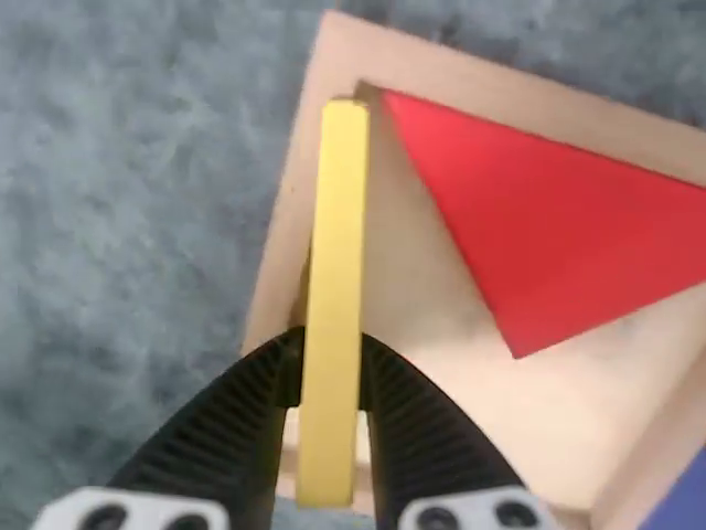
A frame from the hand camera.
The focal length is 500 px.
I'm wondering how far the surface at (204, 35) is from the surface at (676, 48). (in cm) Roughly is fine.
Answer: 9 cm
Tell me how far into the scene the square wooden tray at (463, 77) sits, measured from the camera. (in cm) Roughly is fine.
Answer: 9 cm
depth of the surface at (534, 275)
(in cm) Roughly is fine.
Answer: 11 cm
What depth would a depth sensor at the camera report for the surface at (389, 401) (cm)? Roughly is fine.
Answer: 10 cm
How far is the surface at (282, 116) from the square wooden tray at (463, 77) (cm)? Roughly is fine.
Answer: 4 cm
